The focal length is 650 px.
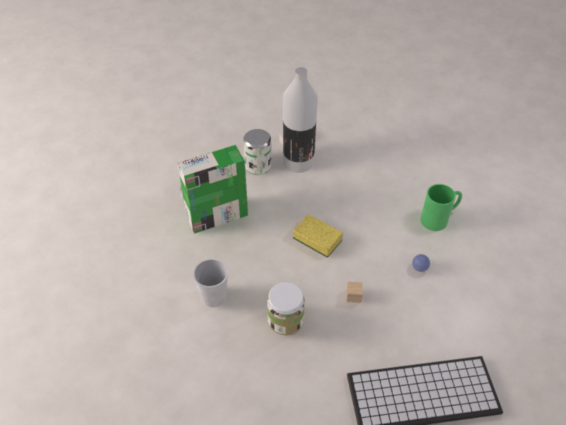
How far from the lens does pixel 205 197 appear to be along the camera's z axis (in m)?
1.57

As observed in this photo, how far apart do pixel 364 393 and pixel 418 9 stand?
1496mm

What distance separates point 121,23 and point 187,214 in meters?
0.95

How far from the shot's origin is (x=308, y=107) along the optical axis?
1.62 metres

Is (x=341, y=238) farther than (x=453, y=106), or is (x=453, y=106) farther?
(x=453, y=106)

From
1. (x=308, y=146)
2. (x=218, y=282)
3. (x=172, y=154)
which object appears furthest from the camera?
(x=172, y=154)

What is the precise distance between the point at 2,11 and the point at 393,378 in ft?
6.14

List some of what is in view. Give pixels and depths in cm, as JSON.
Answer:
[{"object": "bottle", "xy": [299, 123], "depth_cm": 165.6}, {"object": "keyboard", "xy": [424, 393], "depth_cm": 135.6}]

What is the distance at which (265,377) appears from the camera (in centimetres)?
139.6

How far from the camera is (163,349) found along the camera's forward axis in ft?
4.72

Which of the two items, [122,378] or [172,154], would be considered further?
[172,154]

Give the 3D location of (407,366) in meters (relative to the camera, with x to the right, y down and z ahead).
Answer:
(0.269, 0.332, 1.399)

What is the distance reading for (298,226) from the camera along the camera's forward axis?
1627 mm

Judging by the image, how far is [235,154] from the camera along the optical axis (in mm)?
1550

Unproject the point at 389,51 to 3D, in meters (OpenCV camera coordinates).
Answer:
(0.354, -0.535, 2.157)

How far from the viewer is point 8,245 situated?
162.7 centimetres

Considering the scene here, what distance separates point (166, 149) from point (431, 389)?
97.7 cm

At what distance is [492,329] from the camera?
1.47m
